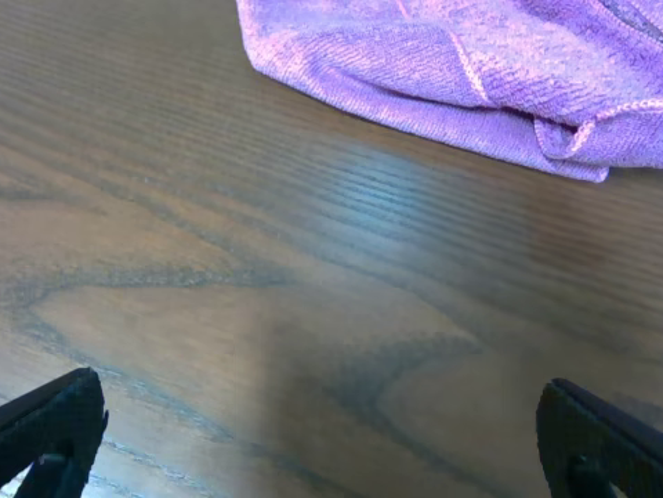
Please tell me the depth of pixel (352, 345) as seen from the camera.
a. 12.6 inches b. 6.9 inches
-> b
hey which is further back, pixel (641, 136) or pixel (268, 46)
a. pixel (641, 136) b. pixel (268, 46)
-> b
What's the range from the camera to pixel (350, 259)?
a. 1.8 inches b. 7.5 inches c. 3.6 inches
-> b
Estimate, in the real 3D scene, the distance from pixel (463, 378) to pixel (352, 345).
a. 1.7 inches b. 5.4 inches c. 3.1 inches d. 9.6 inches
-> a
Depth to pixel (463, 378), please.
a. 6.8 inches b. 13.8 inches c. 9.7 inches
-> a
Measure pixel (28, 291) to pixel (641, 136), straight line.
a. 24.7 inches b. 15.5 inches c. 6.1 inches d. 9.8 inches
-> d
